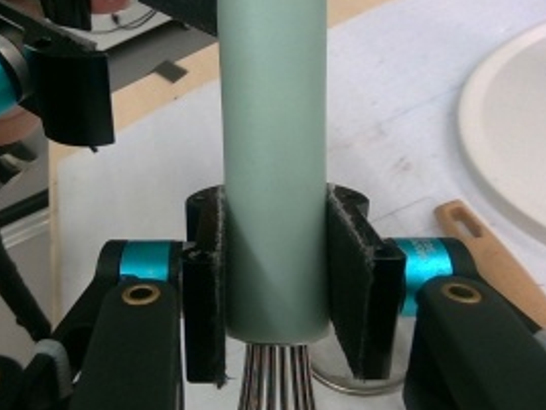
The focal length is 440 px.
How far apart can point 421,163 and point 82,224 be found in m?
0.247

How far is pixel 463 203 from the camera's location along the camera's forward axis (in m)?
0.246

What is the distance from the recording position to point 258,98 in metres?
0.081

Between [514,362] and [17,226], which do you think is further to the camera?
[17,226]

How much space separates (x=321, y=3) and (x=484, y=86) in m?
0.247

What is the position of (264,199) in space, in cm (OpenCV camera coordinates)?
(-0.2, -0.1, 8.0)

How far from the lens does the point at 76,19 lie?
152mm

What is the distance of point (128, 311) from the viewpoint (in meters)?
0.061

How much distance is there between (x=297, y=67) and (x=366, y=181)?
21.2cm

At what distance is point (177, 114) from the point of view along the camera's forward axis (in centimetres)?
38.6

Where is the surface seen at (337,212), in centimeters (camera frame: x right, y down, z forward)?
(1.2, 0.1, 8.5)

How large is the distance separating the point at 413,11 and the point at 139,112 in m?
0.262

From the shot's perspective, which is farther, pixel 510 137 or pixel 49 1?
pixel 510 137

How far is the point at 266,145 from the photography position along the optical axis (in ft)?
0.261

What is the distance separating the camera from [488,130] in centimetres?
27.4

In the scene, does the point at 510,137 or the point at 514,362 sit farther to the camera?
the point at 510,137

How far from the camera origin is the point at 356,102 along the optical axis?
336 millimetres

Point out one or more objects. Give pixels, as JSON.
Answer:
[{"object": "wires", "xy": [275, 398]}]
